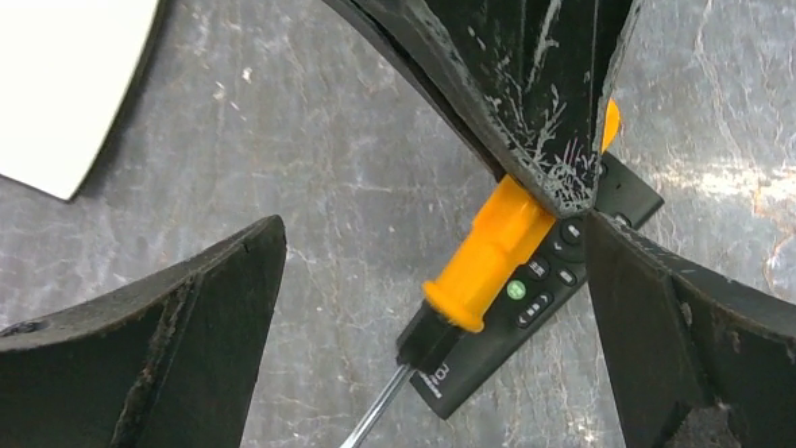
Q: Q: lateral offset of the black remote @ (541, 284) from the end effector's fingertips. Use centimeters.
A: Something like 5.1 cm right.
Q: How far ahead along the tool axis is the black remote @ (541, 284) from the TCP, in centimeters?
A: Close to 3.6 cm.
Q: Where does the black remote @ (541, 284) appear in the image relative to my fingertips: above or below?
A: The black remote @ (541, 284) appears below the fingertips in the image.
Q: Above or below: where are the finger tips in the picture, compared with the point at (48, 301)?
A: The finger tips appear above the point at (48, 301) in the picture.
